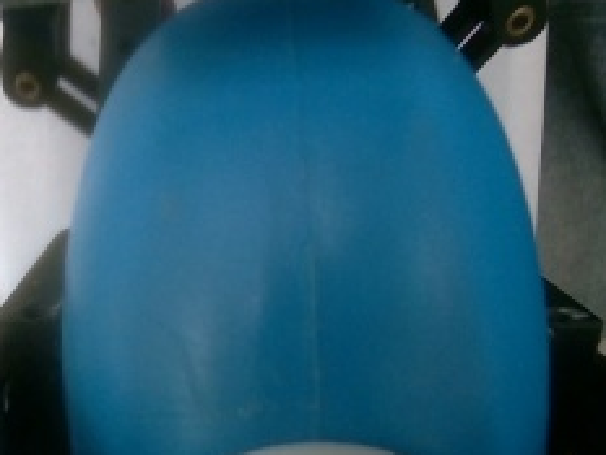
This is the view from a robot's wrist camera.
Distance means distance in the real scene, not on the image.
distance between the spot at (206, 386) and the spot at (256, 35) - 4.5 cm
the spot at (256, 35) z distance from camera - 7.4 cm
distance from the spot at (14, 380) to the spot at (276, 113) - 5.1 cm
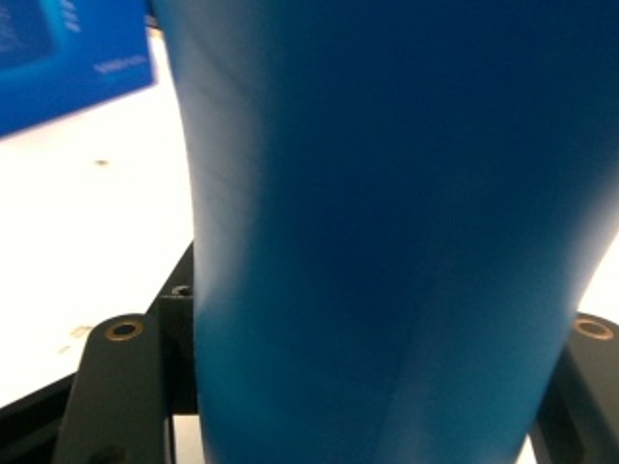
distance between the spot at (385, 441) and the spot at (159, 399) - 3.4 cm
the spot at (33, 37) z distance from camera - 28.7 cm
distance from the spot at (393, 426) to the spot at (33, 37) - 34.8 cm
